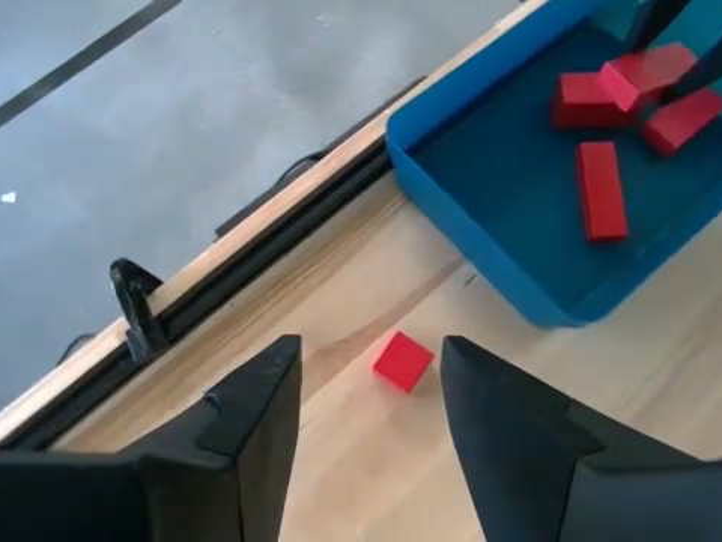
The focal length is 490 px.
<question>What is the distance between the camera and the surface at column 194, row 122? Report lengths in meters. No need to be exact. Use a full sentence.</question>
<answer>The depth of the surface at column 194, row 122 is 1.46 meters.</answer>
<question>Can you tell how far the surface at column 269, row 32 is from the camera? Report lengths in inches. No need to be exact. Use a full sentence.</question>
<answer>The camera is separated from the surface at column 269, row 32 by 61 inches.</answer>
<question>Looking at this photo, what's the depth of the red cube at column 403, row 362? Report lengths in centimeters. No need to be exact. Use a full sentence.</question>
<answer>Along the camera's viewing axis, the red cube at column 403, row 362 is 32 centimeters out.</answer>
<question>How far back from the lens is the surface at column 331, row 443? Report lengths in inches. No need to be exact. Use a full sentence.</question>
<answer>The surface at column 331, row 443 has a depth from the camera of 13 inches.</answer>
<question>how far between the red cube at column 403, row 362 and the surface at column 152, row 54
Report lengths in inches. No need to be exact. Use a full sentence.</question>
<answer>Taking depth into account, the red cube at column 403, row 362 and the surface at column 152, row 54 are 64 inches apart.</answer>
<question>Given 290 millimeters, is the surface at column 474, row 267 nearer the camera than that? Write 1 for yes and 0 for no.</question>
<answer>0</answer>
